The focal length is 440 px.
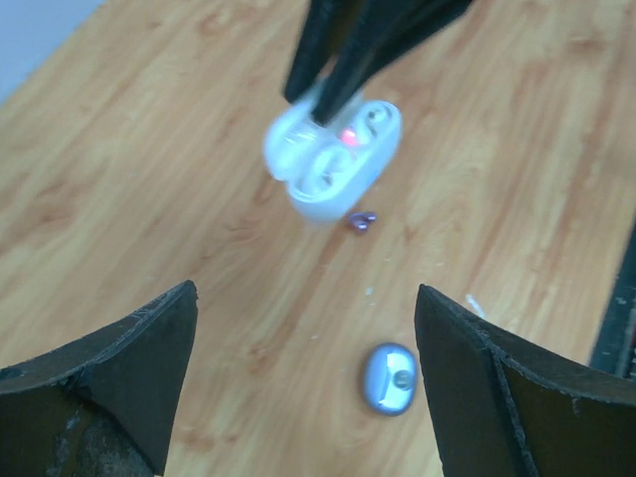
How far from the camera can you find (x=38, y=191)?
0.472 meters

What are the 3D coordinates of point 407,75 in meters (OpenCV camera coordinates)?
(0.109, -0.199, 0.537)

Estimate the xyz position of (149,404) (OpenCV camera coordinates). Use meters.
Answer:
(-0.041, 0.040, 0.103)

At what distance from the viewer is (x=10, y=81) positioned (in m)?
0.516

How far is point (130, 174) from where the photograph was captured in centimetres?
48.1

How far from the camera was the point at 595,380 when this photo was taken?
3.04 inches

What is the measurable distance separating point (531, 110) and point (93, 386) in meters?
0.562

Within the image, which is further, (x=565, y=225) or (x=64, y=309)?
(x=565, y=225)

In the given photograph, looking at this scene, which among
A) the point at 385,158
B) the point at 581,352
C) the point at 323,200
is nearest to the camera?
the point at 323,200

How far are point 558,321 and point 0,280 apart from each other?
56.0cm

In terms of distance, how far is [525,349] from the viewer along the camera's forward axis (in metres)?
0.094

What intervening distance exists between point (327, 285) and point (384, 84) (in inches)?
10.37

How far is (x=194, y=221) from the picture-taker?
0.461m

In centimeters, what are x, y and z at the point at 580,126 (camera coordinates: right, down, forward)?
(30.6, -13.1, 51.2)

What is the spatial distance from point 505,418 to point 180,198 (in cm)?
43.8

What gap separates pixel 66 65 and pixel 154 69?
11.2 cm

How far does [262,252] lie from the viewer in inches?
17.71

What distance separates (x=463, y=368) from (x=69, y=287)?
436 millimetres

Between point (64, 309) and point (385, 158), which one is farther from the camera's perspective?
point (64, 309)

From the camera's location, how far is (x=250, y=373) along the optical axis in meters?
0.404

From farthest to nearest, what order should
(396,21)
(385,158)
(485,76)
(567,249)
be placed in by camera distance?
(485,76) → (567,249) → (385,158) → (396,21)

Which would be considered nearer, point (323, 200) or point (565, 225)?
point (323, 200)

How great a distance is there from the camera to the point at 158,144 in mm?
496
